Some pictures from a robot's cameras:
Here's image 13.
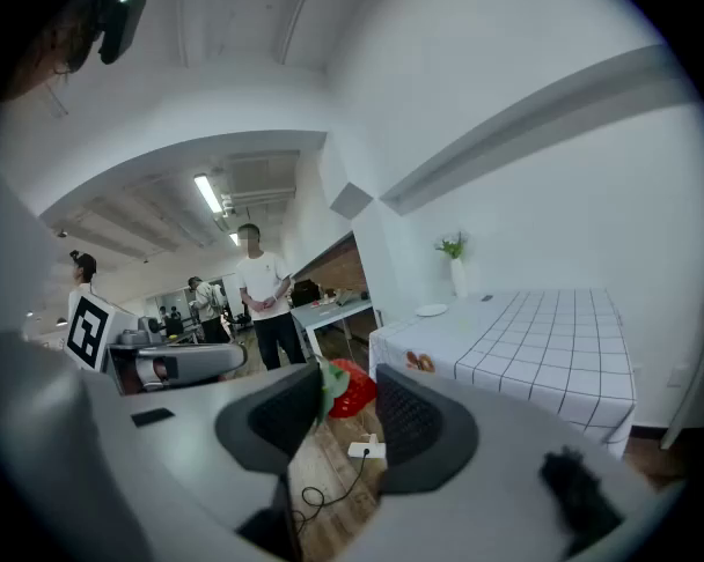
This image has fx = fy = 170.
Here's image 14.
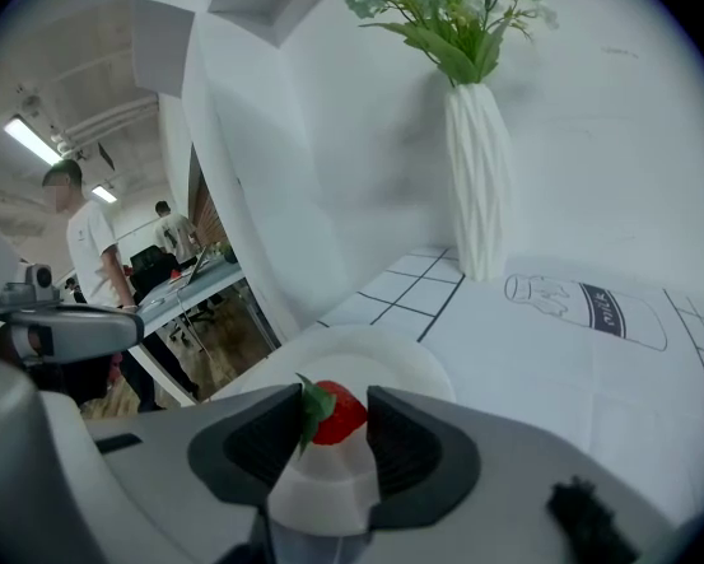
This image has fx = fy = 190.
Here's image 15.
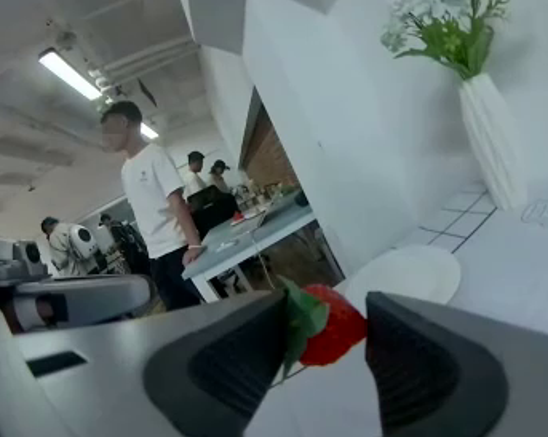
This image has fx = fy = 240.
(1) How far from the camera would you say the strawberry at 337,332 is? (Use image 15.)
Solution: 0.10 meters or so.
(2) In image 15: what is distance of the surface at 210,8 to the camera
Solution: Maybe 0.65 meters.
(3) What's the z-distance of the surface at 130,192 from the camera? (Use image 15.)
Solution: I'd say 1.41 meters.
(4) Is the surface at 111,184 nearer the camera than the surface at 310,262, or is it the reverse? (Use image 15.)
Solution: The surface at 310,262, I think.
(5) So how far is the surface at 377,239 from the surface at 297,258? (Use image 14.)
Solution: approx 0.20 meters
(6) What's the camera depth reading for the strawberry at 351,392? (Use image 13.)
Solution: I'd estimate 0.10 meters.
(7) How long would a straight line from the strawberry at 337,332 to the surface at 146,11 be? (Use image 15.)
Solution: Around 3.33 meters, point to point.
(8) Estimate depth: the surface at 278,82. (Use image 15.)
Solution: The camera is 0.65 meters from the surface at 278,82.
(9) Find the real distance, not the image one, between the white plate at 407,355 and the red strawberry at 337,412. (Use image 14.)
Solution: Close to 0.07 meters.
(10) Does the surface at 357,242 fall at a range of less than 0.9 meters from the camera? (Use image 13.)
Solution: No
